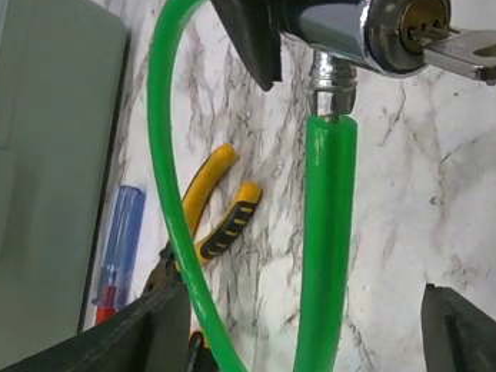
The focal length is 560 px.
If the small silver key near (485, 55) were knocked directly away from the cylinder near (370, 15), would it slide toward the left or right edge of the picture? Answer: right
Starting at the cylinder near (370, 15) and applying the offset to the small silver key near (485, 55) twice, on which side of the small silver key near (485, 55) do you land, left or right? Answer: right
